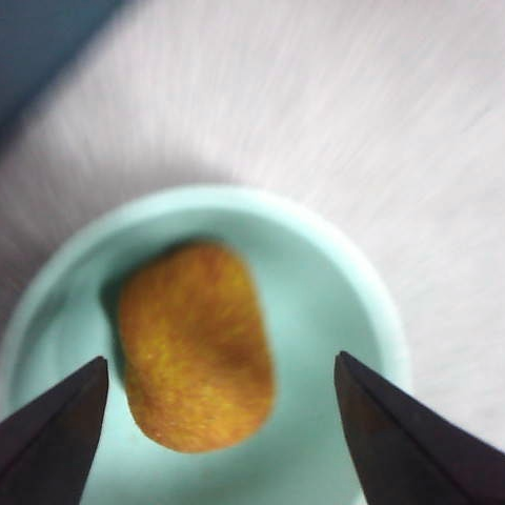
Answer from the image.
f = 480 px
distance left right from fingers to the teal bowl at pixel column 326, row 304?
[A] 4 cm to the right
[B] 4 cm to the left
[A]
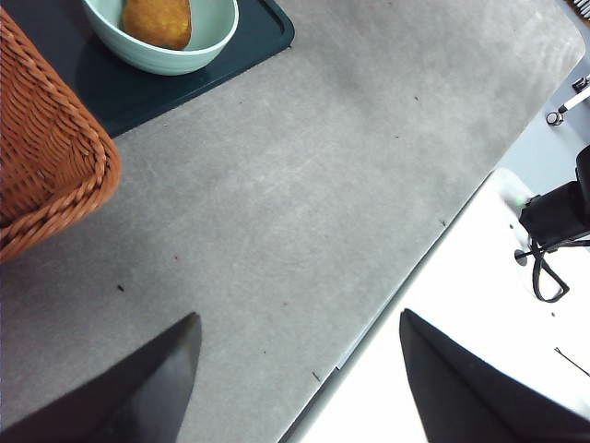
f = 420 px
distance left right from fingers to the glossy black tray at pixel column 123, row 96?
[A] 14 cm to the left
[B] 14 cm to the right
[A]
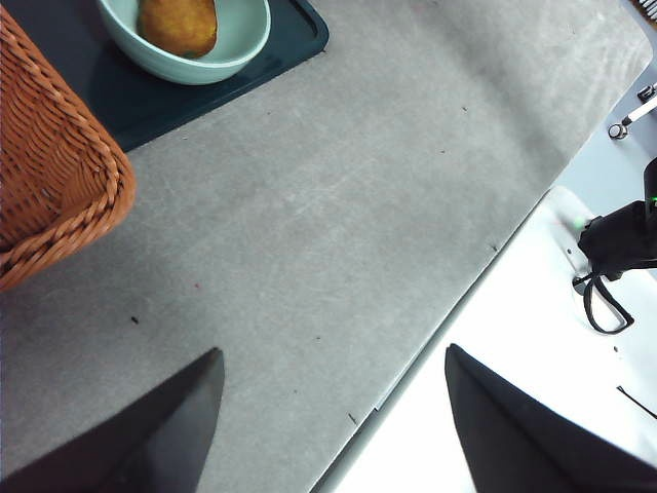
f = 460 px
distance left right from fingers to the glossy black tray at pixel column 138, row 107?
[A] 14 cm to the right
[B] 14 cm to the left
[B]
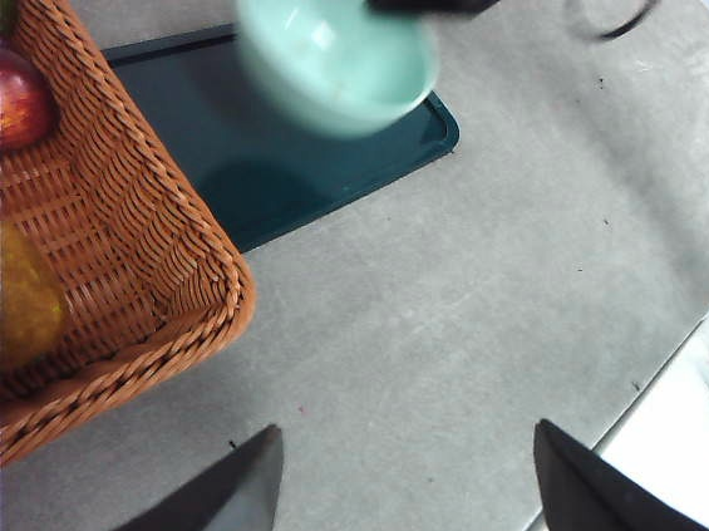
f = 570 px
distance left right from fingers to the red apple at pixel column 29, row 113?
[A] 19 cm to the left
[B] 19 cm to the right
[A]
